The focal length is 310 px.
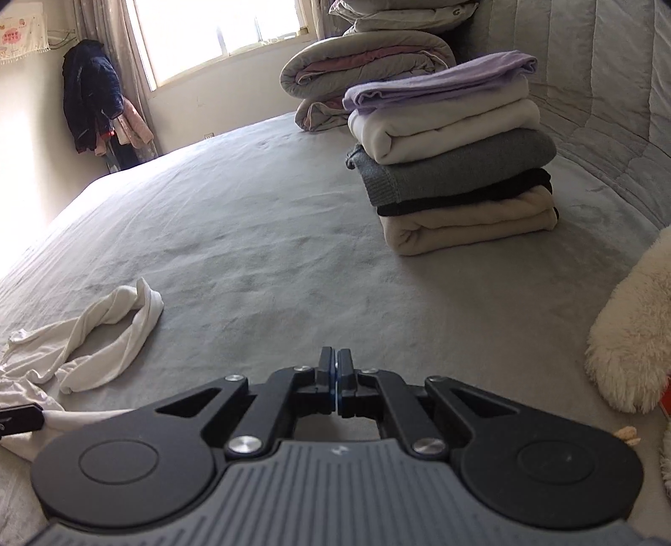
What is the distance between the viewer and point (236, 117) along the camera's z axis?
7.335ft

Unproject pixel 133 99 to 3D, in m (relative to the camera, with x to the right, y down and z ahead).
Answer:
(-1.709, -1.479, 1.943)

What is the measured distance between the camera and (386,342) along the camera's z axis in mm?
239

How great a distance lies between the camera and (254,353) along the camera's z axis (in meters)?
0.26

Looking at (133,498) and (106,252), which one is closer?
(133,498)

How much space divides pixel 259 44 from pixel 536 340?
2670mm

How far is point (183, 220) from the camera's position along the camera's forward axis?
1.796 feet

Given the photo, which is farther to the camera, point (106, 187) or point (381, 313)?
point (106, 187)

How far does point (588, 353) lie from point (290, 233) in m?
0.35

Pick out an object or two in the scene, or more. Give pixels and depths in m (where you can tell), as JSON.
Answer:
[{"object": "fluffy cream toy", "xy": [631, 328]}, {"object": "sleeve", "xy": [141, 328], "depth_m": 0.288}]

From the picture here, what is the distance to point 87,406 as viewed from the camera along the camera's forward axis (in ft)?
0.76

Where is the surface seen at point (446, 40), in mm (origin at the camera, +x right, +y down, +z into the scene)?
(375, -794, 803)

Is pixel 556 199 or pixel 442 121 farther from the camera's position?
pixel 556 199

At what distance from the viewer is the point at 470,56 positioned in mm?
715

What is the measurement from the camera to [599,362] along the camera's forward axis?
0.15m

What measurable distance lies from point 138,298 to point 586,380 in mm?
454

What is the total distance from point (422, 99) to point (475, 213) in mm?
121

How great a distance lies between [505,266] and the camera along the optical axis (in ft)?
0.88
